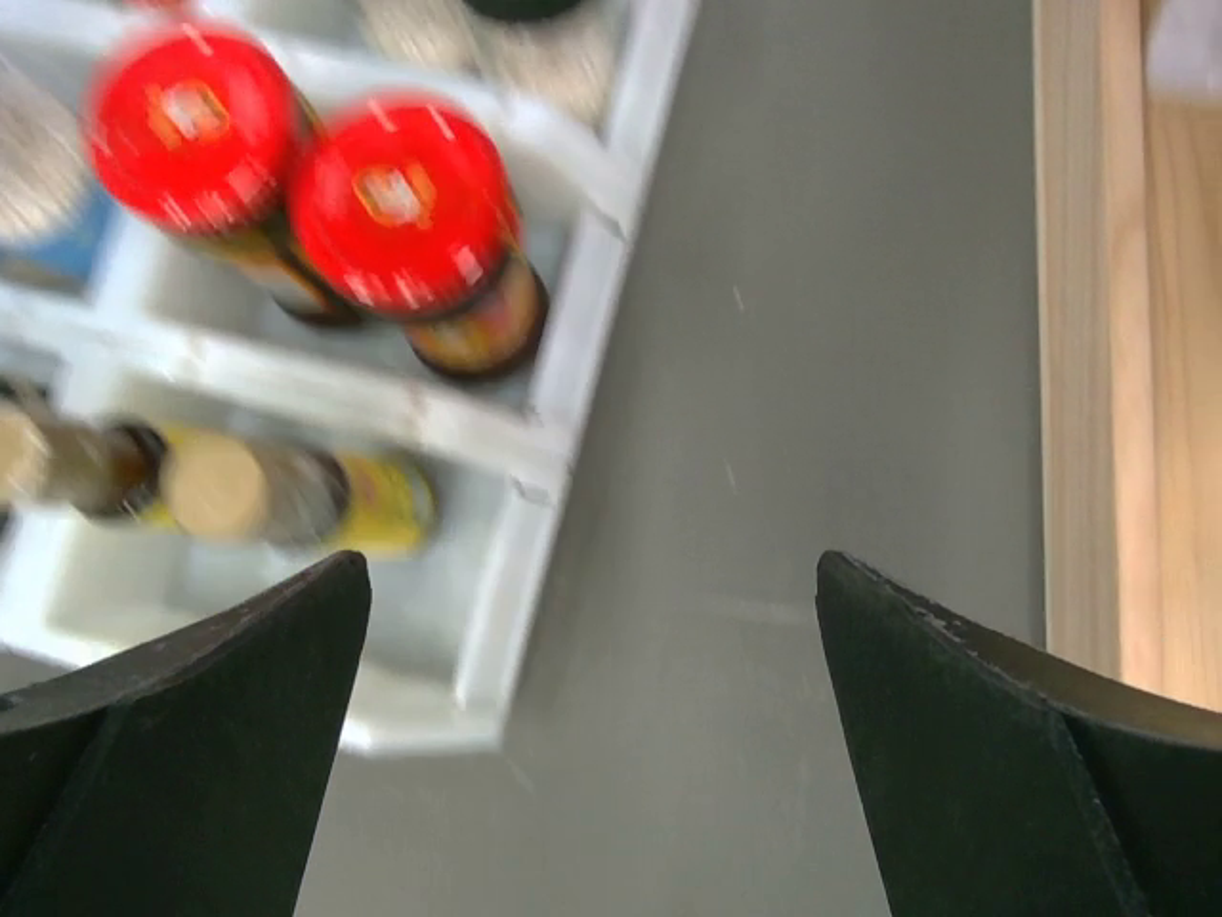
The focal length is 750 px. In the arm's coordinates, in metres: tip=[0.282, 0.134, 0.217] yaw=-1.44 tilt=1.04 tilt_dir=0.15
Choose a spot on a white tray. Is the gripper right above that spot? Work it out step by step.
White tray: pixel (167, 339)
Where the gripper would land: (614, 580)
Gap right in the image ≈ -0.169 m
Gap up in the image ≈ 0.090 m
Image right, in the arm's axes = (cos(yaw), sin(yaw)) = (cos(-1.44), sin(-1.44)) = (0.130, -0.991)
Image up, in the arm's axes = (-sin(yaw), cos(yaw)) = (0.991, 0.130)
Move = gap right × image right + gap up × image up = -0.169 × (0.130, -0.991) + 0.090 × (0.991, 0.130) = (0.067, 0.179) m
Target = tip + move = (0.282, 0.134) + (0.067, 0.179) = (0.349, 0.313) m
Length of the move = √(0.067² + 0.179²) = 0.191 m
Lined up (within 0.02 m)? 0.191 ≥ 0.02, so no
